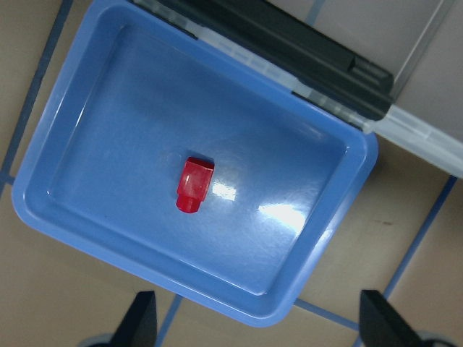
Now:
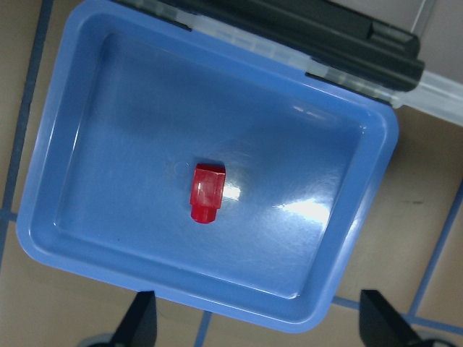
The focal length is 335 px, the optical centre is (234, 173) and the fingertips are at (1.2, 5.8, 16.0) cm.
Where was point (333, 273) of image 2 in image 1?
[299, 277]
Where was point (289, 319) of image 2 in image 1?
[253, 313]
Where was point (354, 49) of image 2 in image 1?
[334, 77]
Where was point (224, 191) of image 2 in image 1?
[210, 185]
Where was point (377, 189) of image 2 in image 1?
[351, 204]
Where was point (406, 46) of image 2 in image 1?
[381, 82]
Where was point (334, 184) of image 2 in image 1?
[313, 195]
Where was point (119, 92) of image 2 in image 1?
[127, 79]
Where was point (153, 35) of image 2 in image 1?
[165, 33]
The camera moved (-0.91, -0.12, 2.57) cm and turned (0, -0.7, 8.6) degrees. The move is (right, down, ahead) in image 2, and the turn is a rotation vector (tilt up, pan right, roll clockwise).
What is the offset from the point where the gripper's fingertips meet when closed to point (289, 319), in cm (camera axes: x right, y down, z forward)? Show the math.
In image 1: (253, 313)
Lens distortion: small
Corrected for the turn = (253, 313) rotated by (0, 0.7, -8.6) degrees = (278, 308)
Disparity in x = 278 - 289 = -11 px
Pixels from centre = 278 - 234 = 44 px
Depth = (focal length * move right - pixels from centre * move ahead) / disparity = (335 * (-0.91) - 44 * 2.57) / (-11) = (-304.85 - 113.08) / (-11) = -417.93 / (-11) = 38.0 cm
Right of the camera = (x - centre x) * depth / focal length = (289 - 234) * 38.0 / 335 = 6.2 cm
Down from the camera = (y - centre y) * depth / focal length = (319 - 173) * 38.0 / 335 = 16.6 cm
From the fingertips = (right, down, depth) - fingertips = (6.2, 16.6, 38.0) - (1.2, 5.8, 16.0) = (5.0, 10.8, 22.0) cm
Between the fingers? no
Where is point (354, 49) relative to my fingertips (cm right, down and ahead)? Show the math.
In image 1: (334, 77)
Lens distortion: small
Corrected for the turn = (334, 77) rotated by (0, 0.7, -8.6) degrees = (323, 62)
Disparity in x = 323 - 354 = -31 px
Pixels from centre = 323 - 234 = 89 px
Depth = (focal length * move right - pixels from centre * move ahead) / disparity = (335 * (-0.91) - 89 * 2.57) / (-31) = (-304.85 - 228.73) / (-31) = -533.58 / (-31) = 17.2 cm
Right of the camera = (x - centre x) * depth / focal length = (354 - 234) * 17.2 / 335 = 6.2 cm
Down from the camera = (y - centre y) * depth / focal length = (49 - 173) * 17.2 / 335 = -6.4 cm
From the fingertips = (right, down, depth) - fingertips = (6.2, -6.4, 17.2) - (1.2, 5.8, 16.0) = (5.0, -12.2, 1.2) cm
Between the fingers? no
